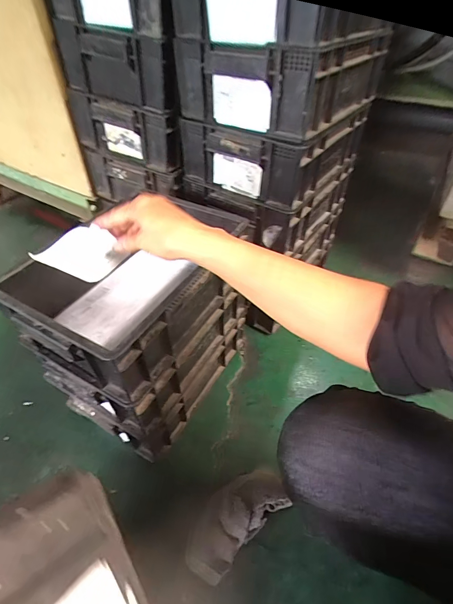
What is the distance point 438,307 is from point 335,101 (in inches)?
18.01

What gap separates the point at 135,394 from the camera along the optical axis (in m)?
0.458

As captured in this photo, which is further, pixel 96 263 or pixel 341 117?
pixel 341 117

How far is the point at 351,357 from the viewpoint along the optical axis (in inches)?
12.82

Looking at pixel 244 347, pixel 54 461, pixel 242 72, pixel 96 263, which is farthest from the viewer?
pixel 244 347

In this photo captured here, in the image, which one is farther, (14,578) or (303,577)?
(303,577)

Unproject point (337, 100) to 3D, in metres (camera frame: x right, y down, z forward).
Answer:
(0.187, -0.341, 0.567)

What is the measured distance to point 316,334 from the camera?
33.1 centimetres

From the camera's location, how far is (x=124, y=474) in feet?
1.964

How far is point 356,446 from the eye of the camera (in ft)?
0.862

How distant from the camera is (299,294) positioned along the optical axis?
32.6 cm

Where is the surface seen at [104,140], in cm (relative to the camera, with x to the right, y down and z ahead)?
(-26.2, -34.7, 72.3)

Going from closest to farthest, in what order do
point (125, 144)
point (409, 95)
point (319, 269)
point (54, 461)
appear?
point (319, 269)
point (54, 461)
point (125, 144)
point (409, 95)

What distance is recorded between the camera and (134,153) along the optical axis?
2.311 feet

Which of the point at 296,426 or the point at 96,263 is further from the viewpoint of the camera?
the point at 96,263

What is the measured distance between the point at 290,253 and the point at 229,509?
46.0 cm

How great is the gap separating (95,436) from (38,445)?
0.108m

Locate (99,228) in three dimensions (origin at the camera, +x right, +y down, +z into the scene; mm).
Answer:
(-144, -83, 381)

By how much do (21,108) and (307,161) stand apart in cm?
72.3

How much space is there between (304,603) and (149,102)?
0.837 meters

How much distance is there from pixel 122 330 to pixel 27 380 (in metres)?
0.358

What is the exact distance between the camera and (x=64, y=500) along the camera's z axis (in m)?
0.247

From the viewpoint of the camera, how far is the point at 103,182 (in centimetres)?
79.9
